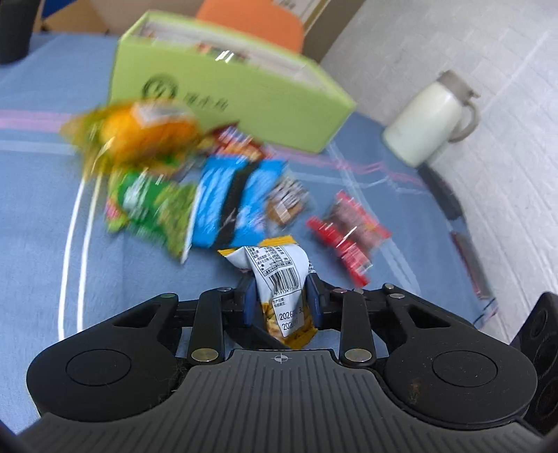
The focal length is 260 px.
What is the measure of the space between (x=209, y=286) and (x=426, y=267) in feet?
0.99

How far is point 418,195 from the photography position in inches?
19.17

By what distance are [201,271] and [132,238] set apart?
5.6 cm

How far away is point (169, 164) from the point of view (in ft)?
0.63

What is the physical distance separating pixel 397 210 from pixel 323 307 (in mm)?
334

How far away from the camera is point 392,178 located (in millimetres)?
458

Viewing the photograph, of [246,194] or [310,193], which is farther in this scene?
[310,193]

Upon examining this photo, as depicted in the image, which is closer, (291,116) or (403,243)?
(291,116)

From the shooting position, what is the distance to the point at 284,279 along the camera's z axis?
0.443 ft

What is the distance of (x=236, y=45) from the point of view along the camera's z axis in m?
0.32

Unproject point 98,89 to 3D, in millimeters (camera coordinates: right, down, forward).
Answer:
(-226, -157, 224)

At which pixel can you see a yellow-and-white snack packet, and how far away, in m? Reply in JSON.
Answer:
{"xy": [279, 275], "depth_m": 0.135}

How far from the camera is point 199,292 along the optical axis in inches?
6.48

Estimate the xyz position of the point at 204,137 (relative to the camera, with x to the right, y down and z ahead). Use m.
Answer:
(-0.078, -0.080, 0.236)

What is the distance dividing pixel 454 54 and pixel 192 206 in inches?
31.75

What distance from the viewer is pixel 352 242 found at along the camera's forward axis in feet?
0.77

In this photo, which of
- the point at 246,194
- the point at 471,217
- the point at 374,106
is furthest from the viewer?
the point at 374,106

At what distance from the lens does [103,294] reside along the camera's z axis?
127 mm
